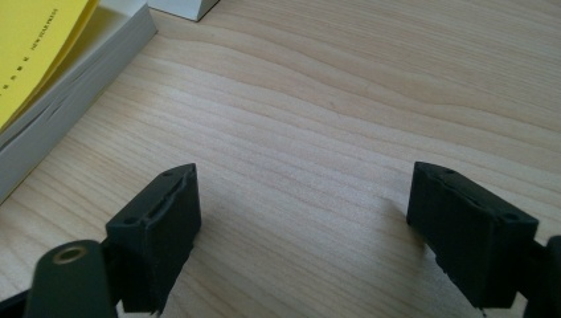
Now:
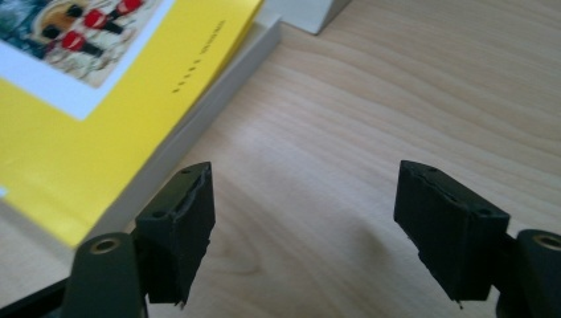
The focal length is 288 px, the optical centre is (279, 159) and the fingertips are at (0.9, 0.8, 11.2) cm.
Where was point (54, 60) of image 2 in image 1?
out of view
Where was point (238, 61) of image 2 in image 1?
[91, 54]
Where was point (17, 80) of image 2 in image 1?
out of view
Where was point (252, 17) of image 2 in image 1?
[94, 1]
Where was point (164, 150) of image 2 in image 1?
out of view
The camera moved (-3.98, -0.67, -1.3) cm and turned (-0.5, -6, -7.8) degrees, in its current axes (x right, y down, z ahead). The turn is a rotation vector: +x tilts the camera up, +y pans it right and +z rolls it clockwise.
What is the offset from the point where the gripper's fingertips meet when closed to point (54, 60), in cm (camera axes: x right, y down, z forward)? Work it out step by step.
Same point in image 1: out of view, so can't triangulate
Depth: about 13.7 cm
Right of the camera = (x - centre x) * depth / focal length = (54 - 279) * 13.7 / 288 = -10.7 cm
Down from the camera = (y - centre y) * depth / focal length = (60 - 159) * 13.7 / 288 = -4.7 cm
Offset = (right, down, depth) - fingertips = (-10.7, -4.7, 13.7) - (0.9, 0.8, 11.2) = (-11.6, -5.5, 2.5) cm
Is that point where the fingertips would close? no
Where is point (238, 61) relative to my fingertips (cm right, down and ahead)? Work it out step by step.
Same point in image 1: (91, 54)
Lens distortion: small
Corrected for the turn = (91, 54) rotated by (0.5, 6, 7.8) degrees = (146, 36)
Shift in x = 146 - 238 = -92 px
Pixels from centre = 146 - 279 = -133 px
Depth = (focal length * move right - pixels from centre * move ahead) / shift = (288 * (-3.98) - (-133) * (-1.3)) / (-92) = (-1146.24 - 172.9) / (-92) = -1319.14 / (-92) = 14.3 cm
Right of the camera = (x - centre x) * depth / focal length = (238 - 279) * 14.3 / 288 = -2.0 cm
Down from the camera = (y - centre y) * depth / focal length = (61 - 159) * 14.3 / 288 = -4.9 cm
Offset = (right, down, depth) - fingertips = (-2.0, -4.9, 14.3) - (0.9, 0.8, 11.2) = (-2.9, -5.7, 3.1) cm
Is that point where the fingertips would close? no
